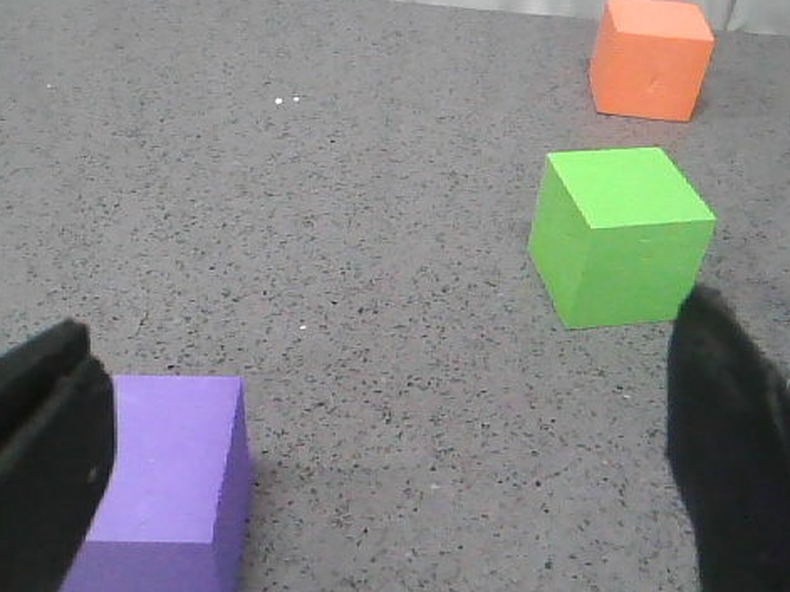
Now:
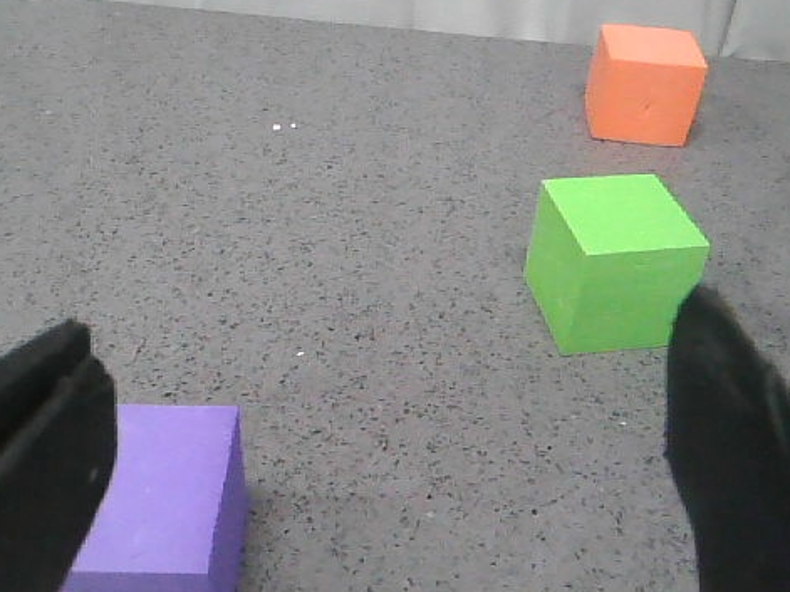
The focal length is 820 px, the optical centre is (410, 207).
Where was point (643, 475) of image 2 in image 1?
[646, 448]
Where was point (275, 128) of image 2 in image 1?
[278, 101]
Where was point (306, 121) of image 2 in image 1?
[308, 95]
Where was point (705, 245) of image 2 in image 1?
[710, 219]
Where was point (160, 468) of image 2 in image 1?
[163, 439]
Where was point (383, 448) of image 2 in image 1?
[386, 421]
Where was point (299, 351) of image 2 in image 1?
[302, 324]
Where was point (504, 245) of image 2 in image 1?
[508, 219]
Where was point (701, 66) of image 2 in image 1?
[708, 39]
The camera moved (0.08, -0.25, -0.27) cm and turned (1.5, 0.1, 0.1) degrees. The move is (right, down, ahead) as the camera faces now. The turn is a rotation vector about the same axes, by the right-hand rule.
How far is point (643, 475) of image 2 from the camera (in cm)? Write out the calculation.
Match in image 1: (646, 448)
Lens distortion: small
With the camera's turn undone = (646, 448) rotated by (-1.5, -0.1, -0.1) degrees = (647, 471)
Parallax in x = 647 − 643 = 4 px, too small to triangulate
Estimated depth ≈ 34.0 cm
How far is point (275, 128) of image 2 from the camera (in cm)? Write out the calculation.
Match in image 1: (278, 101)
Lens distortion: small
With the camera's turn undone = (278, 101) rotated by (-1.5, -0.1, -0.1) degrees = (277, 123)
Parallax in y = 123 − 128 = -5 px, too small to triangulate
Estimated depth ≈ 54.6 cm
